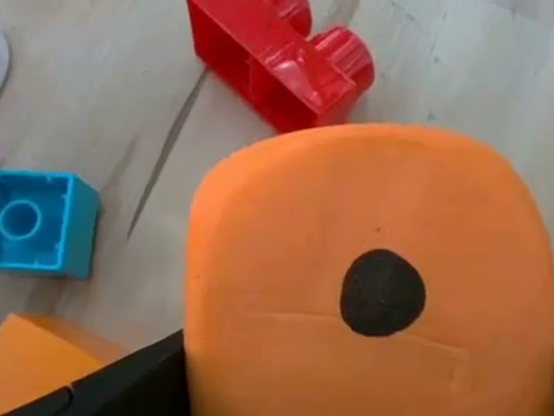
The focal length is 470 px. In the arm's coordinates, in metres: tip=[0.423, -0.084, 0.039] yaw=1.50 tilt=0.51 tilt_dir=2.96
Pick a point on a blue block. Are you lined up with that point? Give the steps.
Blue block: at (32, 209)
Going straight down, the gripper lands at: (375, 344)
Error right in the picture ≈ -0.103 m
Error up in the picture ≈ 0.041 m
Picture right, in the arm's axes = (cos(yaw), sin(yaw)) = (cos(1.50), sin(1.50)) = (0.071, 0.997)
Picture up, in the arm's axes = (-sin(yaw), cos(yaw)) = (-0.997, 0.071)
Move = error right * picture right + error up * picture up = -0.103 * (0.071, 0.997) + 0.041 * (-0.997, 0.071) = (-0.048, -0.100) m
New position = tip + move = (0.423, -0.084) + (-0.048, -0.100) = (0.375, -0.184) m
Length of the move = sqrt((-0.048)^2 + (-0.100)^2) = 0.111 m
Lined up (within 0.02 m)? 0.111 >= 0.02, so no
